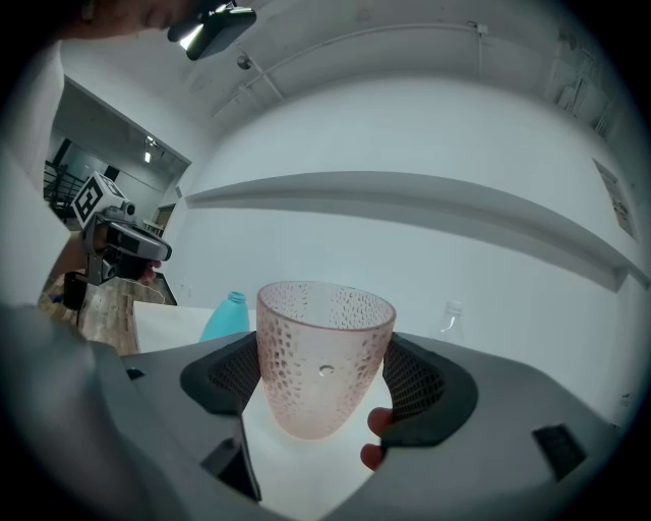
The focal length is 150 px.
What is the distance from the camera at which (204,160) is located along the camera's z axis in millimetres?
2262

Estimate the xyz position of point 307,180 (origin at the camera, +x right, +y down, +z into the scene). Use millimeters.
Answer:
(-94, -464, 855)

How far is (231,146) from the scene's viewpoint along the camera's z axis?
1.673 meters

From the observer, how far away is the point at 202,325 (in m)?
0.303

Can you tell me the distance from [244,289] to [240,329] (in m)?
0.901

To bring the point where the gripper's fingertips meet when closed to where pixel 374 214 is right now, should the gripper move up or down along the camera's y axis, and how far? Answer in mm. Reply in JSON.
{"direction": "up", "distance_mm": 275}

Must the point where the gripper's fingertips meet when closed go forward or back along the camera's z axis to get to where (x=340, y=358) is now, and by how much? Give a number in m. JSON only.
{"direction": "back", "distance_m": 0.045}

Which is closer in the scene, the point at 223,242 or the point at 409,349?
the point at 409,349

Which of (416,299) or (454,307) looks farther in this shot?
(416,299)

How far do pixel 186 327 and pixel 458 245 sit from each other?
0.938 meters

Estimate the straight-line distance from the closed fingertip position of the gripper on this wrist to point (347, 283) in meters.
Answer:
0.602

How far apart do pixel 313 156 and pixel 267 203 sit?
0.527 meters

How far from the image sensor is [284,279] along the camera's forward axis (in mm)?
853

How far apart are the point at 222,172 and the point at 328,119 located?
52.06 inches

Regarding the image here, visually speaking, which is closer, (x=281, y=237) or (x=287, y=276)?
(x=287, y=276)

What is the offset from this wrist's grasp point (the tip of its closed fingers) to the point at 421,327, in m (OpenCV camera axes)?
(0.392, 0.216, 0.407)

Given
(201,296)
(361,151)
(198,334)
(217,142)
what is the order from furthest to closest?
(217,142)
(201,296)
(361,151)
(198,334)

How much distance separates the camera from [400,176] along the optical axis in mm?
581

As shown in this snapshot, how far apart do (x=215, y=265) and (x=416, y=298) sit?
1.519 m

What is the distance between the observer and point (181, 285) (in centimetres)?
151.5

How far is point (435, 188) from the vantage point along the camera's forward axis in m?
0.548

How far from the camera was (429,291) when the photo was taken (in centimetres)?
53.7

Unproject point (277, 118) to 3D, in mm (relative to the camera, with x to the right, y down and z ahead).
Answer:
(-502, -1523, 1290)

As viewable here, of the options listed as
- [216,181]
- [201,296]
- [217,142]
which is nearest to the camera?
[201,296]

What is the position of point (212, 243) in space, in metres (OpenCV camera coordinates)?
(-1.131, -0.151, 1.362)

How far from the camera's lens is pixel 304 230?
0.889 meters

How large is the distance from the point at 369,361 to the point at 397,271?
2.035 feet
